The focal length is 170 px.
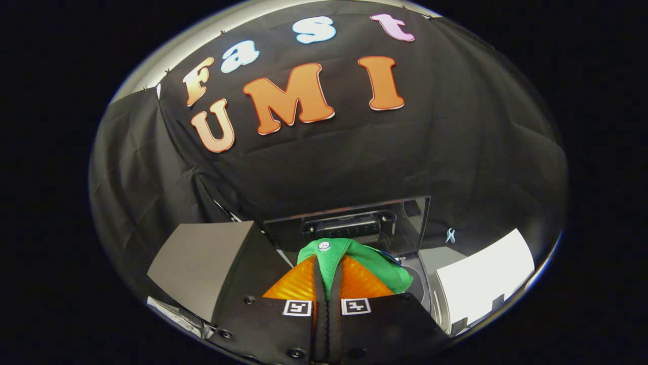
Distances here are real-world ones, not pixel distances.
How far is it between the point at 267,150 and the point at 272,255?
62.7 centimetres

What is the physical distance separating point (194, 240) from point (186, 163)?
870mm

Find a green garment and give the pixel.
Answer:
(374, 266)

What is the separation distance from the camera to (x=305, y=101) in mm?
644

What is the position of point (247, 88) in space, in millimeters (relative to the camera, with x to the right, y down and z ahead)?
(-397, -571, 605)

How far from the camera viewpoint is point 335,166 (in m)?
0.825

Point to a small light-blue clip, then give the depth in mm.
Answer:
(450, 235), 942 mm

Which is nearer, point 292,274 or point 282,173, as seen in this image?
point 292,274

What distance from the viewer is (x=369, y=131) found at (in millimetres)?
698

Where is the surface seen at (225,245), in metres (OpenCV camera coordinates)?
(-0.239, 0.150, 0.311)

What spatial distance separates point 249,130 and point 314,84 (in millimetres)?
421

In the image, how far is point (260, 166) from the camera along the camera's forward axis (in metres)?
0.884

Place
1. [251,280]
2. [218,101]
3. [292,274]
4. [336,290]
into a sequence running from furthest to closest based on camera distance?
[218,101]
[251,280]
[292,274]
[336,290]

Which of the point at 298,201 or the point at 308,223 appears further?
the point at 298,201

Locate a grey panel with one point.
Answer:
(202,261)

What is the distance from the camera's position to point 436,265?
907 mm

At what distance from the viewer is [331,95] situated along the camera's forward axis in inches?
24.25

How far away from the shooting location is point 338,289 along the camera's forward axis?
0.083 meters

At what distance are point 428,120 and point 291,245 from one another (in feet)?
2.666

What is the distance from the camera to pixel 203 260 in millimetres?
265
